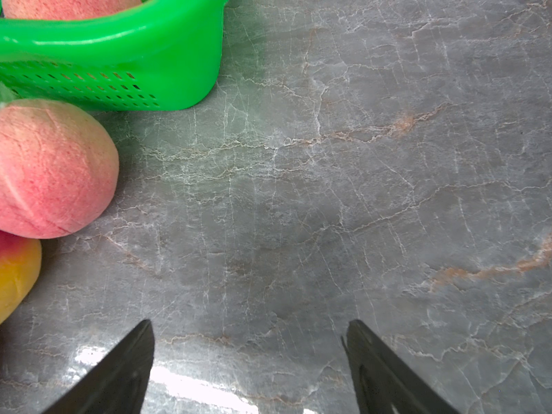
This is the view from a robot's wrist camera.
> If a plan requires the creased pink peach to be left of the gripper in the camera view, is that requirement met?
yes
> Would the creased pink peach appear on the right or left if this photo were shown unmirrored?
left
> If this photo were mirrored left to right, would the part of the green basket at (111, 39) end up on the right half?
yes
